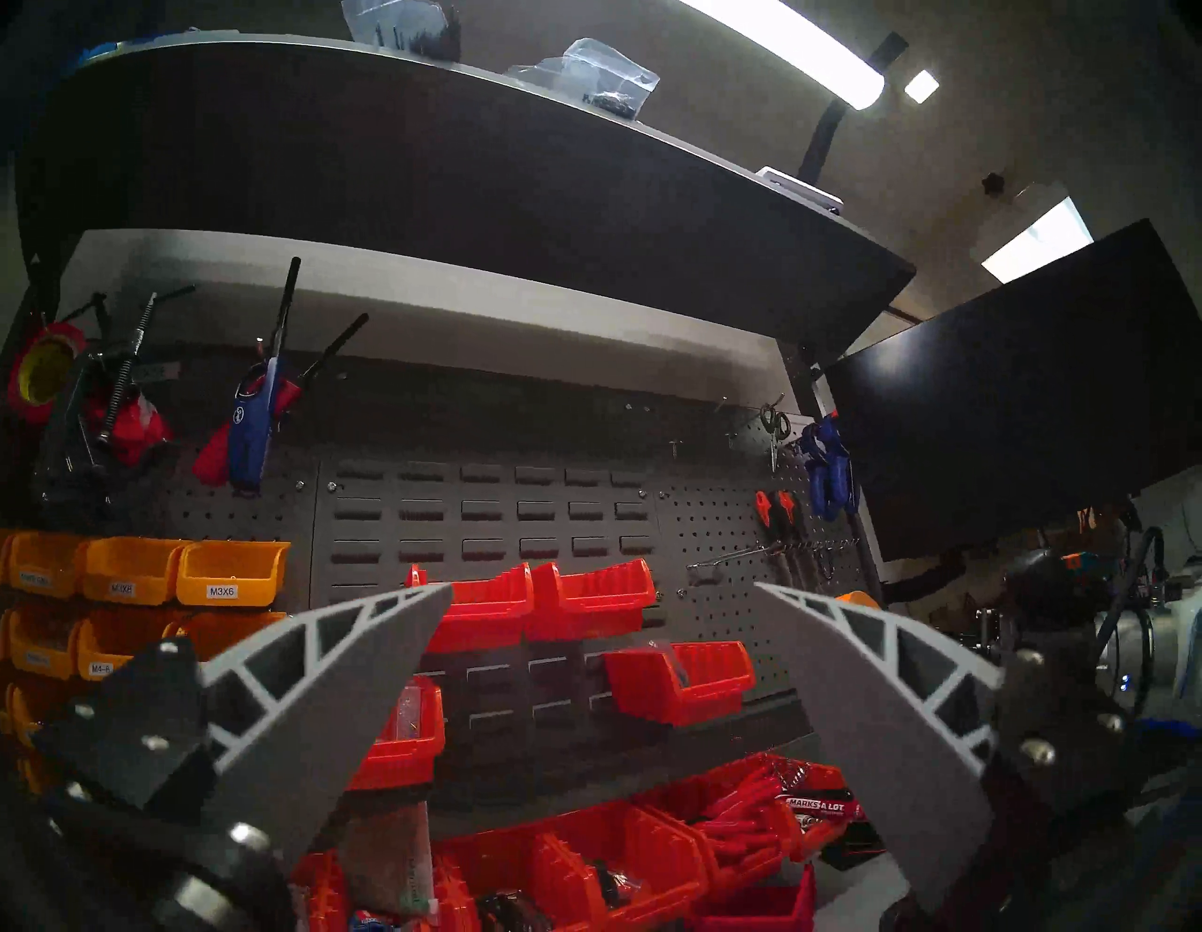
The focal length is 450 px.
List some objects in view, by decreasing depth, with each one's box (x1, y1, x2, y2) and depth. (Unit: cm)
blue pliers: [796, 415, 859, 521]; 79.6 cm
scissors: [759, 400, 791, 475]; 74.2 cm
red plastic bin: [633, 755, 802, 902]; 50.2 cm
red plastic bin: [604, 642, 755, 726]; 48.6 cm
clear plastic bag: [507, 38, 659, 119]; 47.1 cm
red plastic bin: [542, 801, 708, 930]; 44.0 cm
red plastic bin: [525, 559, 655, 641]; 43.8 cm
orange plastic bin: [176, 540, 291, 607]; 40.5 cm
red plastic bin: [432, 820, 606, 932]; 40.3 cm
red plastic bin: [408, 563, 534, 653]; 38.8 cm
orange plastic bin: [169, 612, 286, 662]; 38.0 cm
red plastic bin: [348, 676, 446, 790]; 31.3 cm

